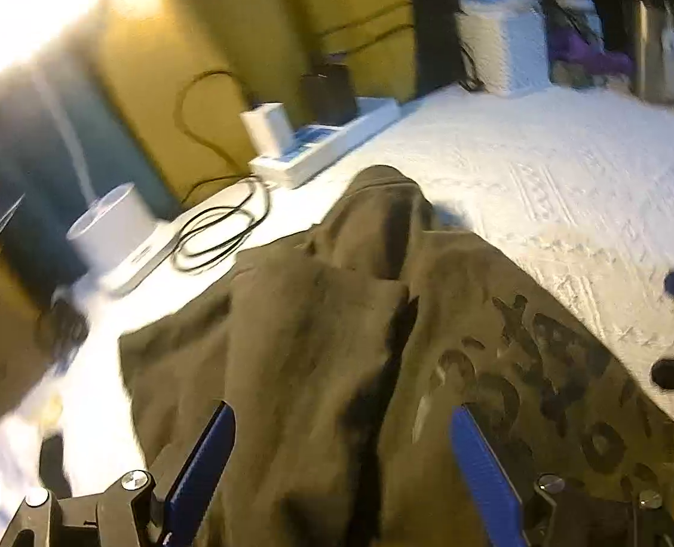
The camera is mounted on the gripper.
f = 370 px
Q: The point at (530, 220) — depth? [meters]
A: Maybe 0.248m.
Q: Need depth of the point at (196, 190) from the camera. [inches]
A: I'd estimate 16.9in.
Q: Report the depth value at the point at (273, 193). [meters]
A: 0.383m from the camera.
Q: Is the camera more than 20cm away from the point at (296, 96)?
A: Yep.
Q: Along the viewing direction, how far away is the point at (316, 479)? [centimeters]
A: It's 12.2cm away.
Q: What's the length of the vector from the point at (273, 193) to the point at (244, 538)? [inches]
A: It comes to 13.1in.
